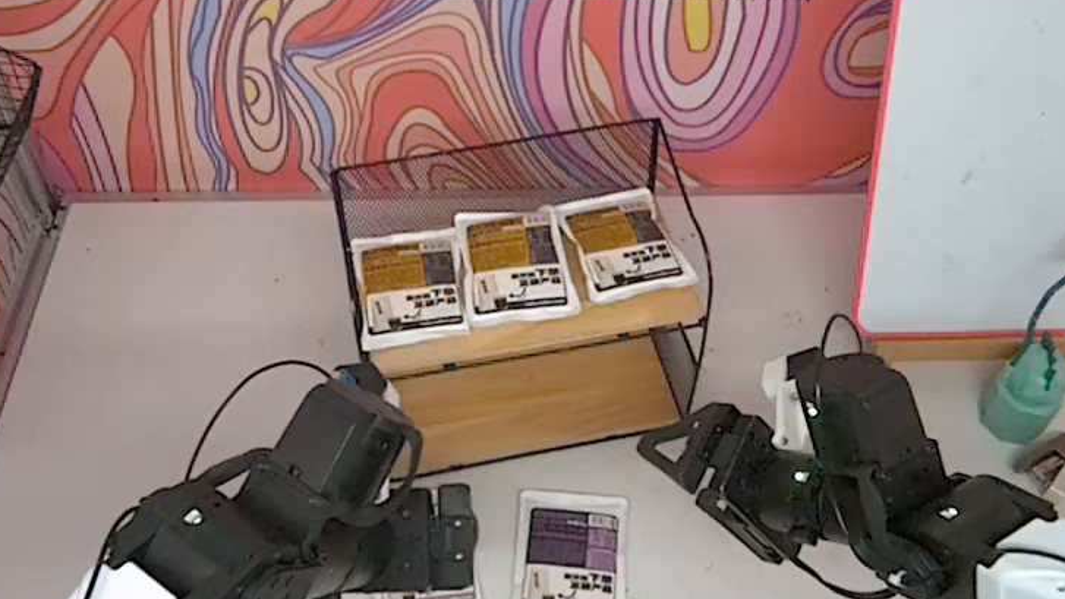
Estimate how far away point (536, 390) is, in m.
1.050
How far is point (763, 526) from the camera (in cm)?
75.0
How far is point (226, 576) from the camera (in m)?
0.512
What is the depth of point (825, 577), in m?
0.702
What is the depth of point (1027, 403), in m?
0.985
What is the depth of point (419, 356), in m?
0.896
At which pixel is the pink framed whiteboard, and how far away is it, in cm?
(1005, 141), 96.3 cm
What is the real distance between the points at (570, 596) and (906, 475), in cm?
35.6
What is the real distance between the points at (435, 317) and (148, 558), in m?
0.406
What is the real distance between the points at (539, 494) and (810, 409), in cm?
36.7
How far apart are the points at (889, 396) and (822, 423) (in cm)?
4.4
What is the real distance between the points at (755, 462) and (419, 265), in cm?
33.5
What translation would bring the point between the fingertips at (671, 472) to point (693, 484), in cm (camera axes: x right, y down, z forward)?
0.2, -0.6, -9.0
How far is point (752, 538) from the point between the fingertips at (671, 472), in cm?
9.5
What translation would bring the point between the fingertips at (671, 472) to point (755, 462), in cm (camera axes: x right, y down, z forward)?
4.4, -2.2, -9.0
